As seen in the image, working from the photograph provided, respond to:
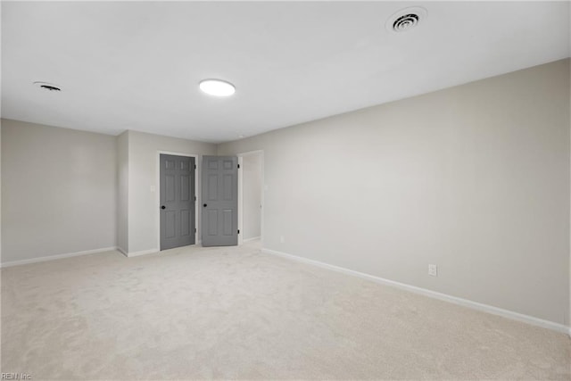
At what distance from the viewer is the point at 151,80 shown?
2531mm

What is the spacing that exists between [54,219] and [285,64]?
196 inches

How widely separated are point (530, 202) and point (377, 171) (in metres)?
1.50

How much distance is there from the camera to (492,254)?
2479 mm

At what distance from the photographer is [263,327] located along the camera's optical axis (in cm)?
223

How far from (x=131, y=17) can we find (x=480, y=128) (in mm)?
3238

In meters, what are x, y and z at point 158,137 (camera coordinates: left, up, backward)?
(2.60, 1.08, -4.96)

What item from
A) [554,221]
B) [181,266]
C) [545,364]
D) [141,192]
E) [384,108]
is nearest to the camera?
[545,364]

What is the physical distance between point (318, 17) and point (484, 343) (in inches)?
111

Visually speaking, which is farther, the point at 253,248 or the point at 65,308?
the point at 253,248

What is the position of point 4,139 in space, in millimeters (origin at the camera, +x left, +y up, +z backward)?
(4564, 825, -3930)

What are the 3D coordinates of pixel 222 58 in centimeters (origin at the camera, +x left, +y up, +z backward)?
(55, 115, -211)

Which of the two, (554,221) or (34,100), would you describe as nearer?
(554,221)

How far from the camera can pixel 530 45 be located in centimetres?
193

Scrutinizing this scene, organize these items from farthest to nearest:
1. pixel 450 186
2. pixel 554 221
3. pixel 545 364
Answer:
pixel 450 186
pixel 554 221
pixel 545 364

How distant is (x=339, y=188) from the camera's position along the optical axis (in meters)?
3.71

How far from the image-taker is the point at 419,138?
2941mm

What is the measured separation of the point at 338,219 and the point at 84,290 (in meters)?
3.48

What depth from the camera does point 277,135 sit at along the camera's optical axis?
15.2 feet

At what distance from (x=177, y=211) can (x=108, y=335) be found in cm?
343

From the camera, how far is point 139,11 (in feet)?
5.08

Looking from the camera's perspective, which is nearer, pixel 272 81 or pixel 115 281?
pixel 272 81

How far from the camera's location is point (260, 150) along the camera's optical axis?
4.93 meters
